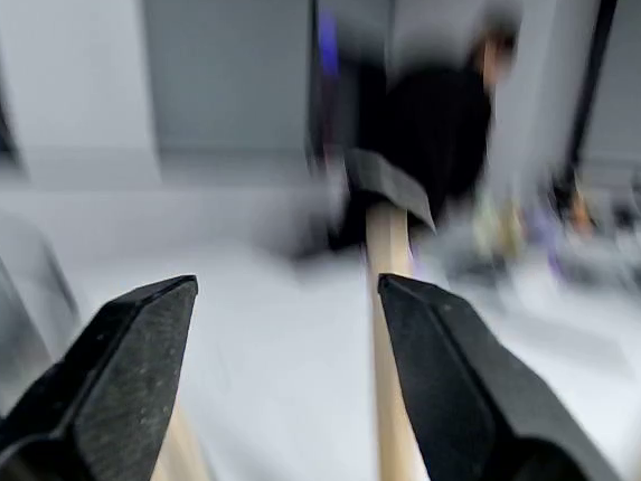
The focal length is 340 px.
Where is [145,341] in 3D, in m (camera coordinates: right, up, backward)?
(-0.037, -0.021, -0.068)

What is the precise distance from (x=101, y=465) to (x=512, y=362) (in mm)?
72

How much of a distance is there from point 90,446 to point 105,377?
0.01 metres

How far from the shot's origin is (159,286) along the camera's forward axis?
8.2cm

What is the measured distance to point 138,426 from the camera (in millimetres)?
63

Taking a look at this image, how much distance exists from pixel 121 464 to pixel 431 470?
2.35 inches

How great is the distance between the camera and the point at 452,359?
6.1 cm

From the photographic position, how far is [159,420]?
72 mm

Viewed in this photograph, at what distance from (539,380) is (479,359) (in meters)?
0.01

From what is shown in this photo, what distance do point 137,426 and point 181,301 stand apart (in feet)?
0.11

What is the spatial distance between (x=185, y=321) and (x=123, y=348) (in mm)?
31

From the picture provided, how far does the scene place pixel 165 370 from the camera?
76 millimetres

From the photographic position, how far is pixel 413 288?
84 mm

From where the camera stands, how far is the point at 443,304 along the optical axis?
2.82 inches

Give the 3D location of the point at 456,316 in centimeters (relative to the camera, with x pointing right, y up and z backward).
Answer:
(2.7, -1.5, -6.9)

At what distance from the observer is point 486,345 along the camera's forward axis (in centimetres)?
6.2

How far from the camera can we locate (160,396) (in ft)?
0.24

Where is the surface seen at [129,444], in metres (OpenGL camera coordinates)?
(-0.036, -0.038, -0.060)
